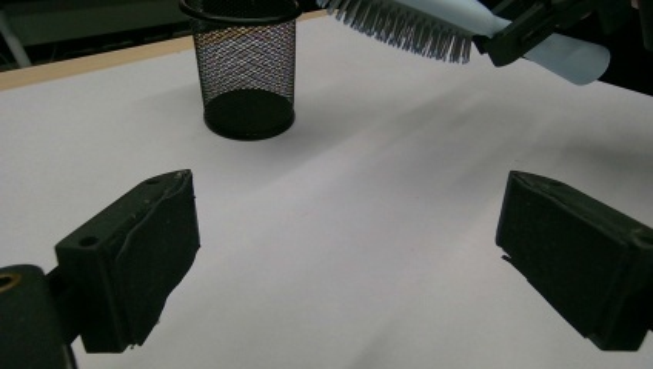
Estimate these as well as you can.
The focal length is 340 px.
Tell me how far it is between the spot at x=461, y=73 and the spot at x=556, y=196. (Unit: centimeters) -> roughly 40.9 centimeters
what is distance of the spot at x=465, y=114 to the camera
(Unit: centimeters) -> Depth: 35.6 centimeters.
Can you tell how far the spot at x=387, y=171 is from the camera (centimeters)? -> Roughly 27.3 centimeters.
